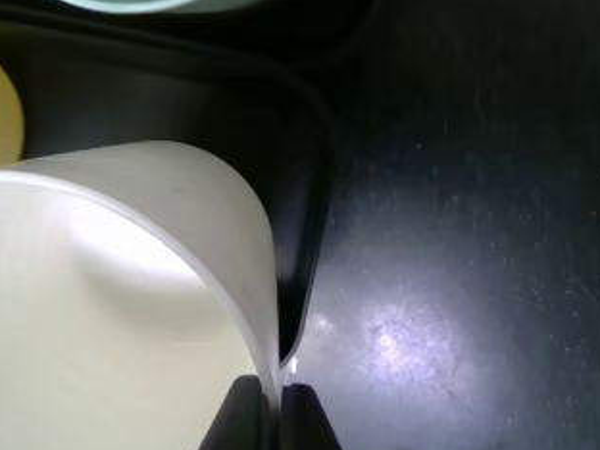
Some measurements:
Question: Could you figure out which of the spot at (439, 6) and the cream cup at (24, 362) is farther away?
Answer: the spot at (439, 6)

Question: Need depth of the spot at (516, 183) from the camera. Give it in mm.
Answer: 199 millimeters

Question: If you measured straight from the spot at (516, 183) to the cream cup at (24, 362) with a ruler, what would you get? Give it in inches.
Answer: 5.9 inches

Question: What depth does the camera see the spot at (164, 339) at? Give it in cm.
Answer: 16.1 centimeters

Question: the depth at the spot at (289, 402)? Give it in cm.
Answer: 9.0 centimeters

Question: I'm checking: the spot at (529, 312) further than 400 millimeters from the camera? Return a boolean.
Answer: false

